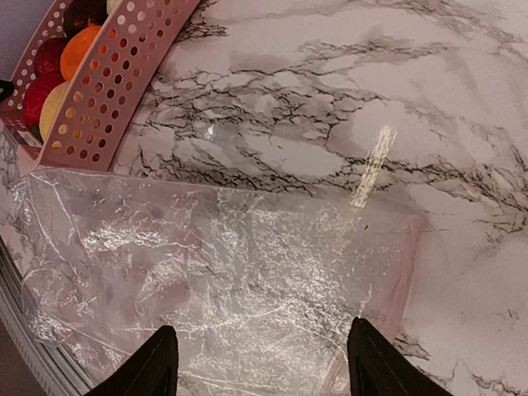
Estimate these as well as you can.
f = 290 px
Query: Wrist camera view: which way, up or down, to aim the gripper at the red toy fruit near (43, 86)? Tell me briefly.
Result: The gripper should go up.
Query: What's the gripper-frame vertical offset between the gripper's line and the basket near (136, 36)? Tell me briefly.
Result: Offset is 123 mm up.
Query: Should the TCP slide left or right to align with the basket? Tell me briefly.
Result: Confirmed: left.
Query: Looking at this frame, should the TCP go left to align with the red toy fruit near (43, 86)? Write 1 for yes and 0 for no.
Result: 1
